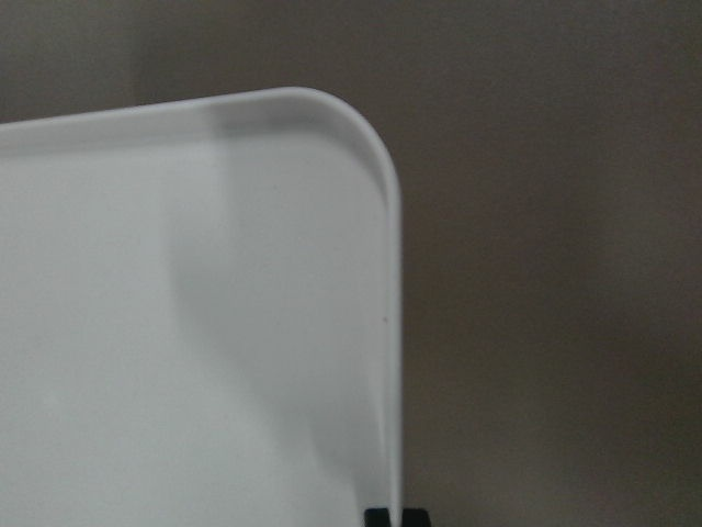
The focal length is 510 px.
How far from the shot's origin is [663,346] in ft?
0.81

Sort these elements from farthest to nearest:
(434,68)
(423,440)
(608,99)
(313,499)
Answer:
(423,440)
(434,68)
(608,99)
(313,499)

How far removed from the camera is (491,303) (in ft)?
0.88

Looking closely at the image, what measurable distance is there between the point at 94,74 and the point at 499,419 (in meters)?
0.33

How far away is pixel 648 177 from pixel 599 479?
156 mm

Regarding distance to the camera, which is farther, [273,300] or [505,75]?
[505,75]

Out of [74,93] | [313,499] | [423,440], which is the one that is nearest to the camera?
[313,499]

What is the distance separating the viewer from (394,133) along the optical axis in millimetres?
271

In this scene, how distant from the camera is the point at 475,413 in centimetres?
28.1

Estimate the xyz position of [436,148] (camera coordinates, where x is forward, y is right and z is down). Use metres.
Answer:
(0.265, 0.044, -0.059)

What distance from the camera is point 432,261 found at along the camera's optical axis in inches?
10.84

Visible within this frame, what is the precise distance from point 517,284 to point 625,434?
93 millimetres

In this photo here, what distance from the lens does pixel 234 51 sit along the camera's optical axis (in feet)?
0.96

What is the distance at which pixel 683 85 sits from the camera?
22.7 cm

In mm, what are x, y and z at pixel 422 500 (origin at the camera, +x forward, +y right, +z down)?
(299, 42, 140)

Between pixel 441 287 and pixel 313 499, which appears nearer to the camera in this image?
pixel 313 499

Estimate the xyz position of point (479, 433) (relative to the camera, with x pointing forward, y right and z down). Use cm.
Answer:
(28.2, 7.1, 9.5)

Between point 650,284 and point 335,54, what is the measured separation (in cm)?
19.9

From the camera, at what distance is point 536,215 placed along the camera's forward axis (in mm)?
255

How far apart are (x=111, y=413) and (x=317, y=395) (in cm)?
8.3

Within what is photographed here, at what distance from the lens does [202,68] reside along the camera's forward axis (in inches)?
11.82

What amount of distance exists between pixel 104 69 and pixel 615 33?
293mm
